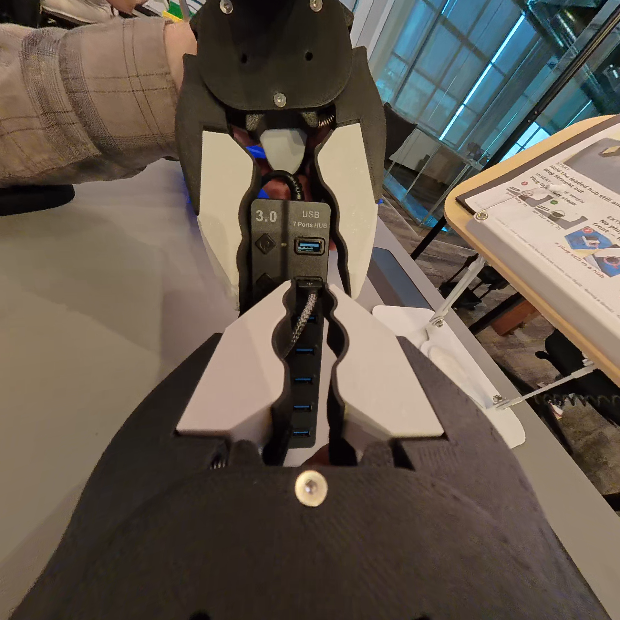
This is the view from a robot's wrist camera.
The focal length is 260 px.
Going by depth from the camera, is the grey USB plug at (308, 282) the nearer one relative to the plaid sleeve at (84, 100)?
yes
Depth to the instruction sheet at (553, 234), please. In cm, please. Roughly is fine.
Along the camera's viewing axis, the instruction sheet at (553, 234) is 26 cm out.
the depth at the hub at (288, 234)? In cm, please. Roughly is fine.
The range from the camera to the hub at (288, 234) is 14 cm.
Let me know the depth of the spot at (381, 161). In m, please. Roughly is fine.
The spot at (381, 161) has a depth from the camera of 0.14 m.
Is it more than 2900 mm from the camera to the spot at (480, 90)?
yes
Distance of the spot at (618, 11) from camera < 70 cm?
no
